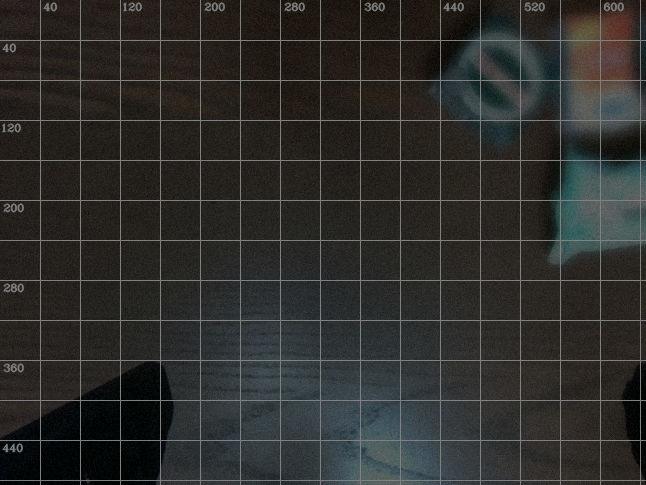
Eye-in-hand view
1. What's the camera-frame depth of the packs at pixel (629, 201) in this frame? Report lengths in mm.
302
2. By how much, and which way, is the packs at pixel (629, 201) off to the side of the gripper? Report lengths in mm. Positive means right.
151
